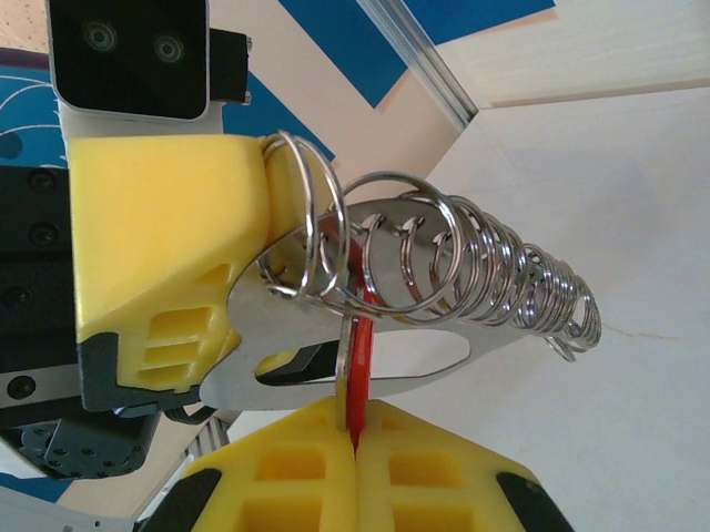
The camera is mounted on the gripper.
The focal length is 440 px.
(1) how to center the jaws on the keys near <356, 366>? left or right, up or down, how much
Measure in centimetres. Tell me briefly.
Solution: That's 0.1 cm to the left and 2.0 cm up.
